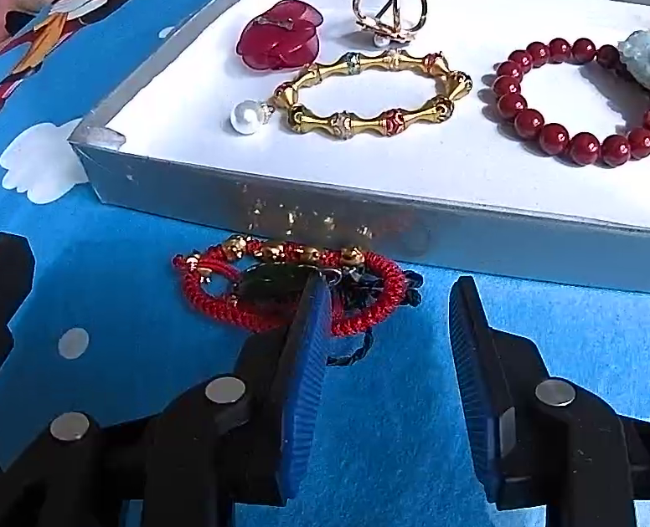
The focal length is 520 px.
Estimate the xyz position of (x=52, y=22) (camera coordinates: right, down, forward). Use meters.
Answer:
(-0.233, -0.185, 0.351)

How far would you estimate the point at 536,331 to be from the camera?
0.450 ft

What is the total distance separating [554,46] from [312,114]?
0.12m

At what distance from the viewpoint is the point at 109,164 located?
0.17 metres

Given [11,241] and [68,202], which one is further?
[68,202]

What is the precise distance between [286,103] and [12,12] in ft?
2.73

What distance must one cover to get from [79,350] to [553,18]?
25.6 cm

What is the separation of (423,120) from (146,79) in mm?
122

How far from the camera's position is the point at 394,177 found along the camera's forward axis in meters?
0.18

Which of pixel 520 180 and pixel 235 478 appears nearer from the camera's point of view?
pixel 235 478

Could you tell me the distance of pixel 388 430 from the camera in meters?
0.13

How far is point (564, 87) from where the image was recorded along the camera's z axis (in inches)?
7.73

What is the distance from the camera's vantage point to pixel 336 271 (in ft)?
0.49

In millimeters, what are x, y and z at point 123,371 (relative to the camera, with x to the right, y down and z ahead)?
(-63, 36, 152)

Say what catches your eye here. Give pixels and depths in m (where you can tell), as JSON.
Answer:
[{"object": "red cord bracelet", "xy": [286, 286]}, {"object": "grey tray", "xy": [554, 232], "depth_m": 0.123}, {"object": "gold ring", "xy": [390, 3]}, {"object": "gold bamboo bracelet", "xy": [374, 95]}, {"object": "pearl", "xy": [245, 116], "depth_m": 0.207}, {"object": "red bead bracelet", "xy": [579, 110]}]

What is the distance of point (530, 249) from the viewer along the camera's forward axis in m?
0.13

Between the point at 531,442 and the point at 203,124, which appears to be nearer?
the point at 531,442

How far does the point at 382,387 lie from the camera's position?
0.14 m
